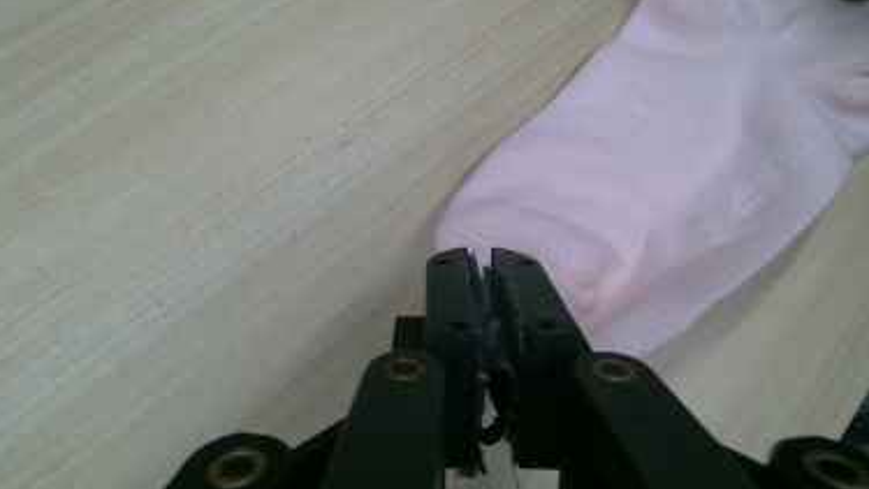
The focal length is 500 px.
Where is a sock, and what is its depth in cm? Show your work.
Pixel: (696, 137)
Edge pixels: (596, 56), (789, 240)
Span in pixels = √((789 − 596)² + (240 − 56)²) = 267 px
Real span ≈ 7.5 cm
Distance = focal length × real span ÷ span in pixels = 500 × 7.5 ÷ 267 = 14.0 cm
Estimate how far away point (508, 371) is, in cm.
8.1
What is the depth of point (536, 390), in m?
0.077
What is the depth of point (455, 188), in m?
0.136
